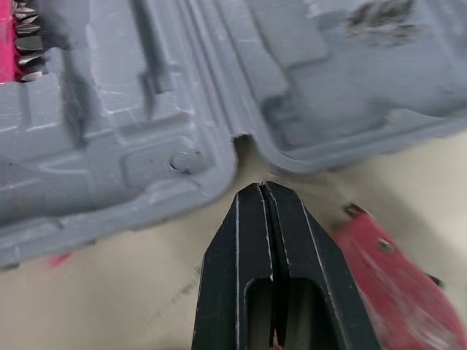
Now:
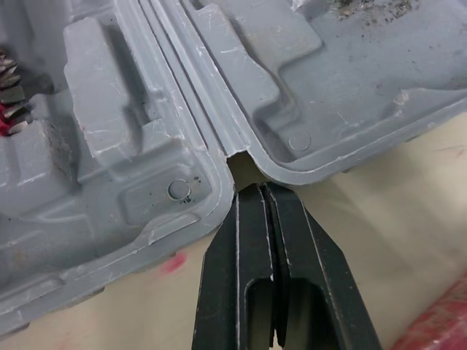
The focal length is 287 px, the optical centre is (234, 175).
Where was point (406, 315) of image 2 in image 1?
hidden
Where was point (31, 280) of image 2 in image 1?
moved
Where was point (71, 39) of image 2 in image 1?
out of view
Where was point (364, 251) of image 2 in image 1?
hidden
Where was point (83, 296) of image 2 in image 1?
moved
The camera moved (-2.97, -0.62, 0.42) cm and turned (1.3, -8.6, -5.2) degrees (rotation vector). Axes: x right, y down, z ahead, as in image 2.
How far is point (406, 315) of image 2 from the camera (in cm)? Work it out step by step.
Match in image 1: hidden, so can't triangulate
Depth: about 10.0 cm
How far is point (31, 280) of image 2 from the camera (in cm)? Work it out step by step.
Match in image 1: it moved, so can't triangulate
Depth: about 8.0 cm
